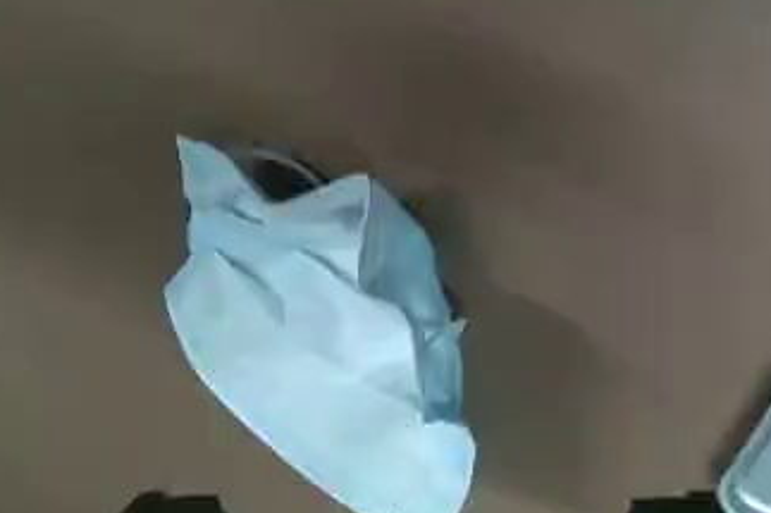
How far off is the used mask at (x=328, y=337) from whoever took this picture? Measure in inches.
13.3 inches.
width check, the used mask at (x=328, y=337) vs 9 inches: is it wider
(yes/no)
No.
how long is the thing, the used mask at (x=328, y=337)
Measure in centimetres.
16.1 centimetres.
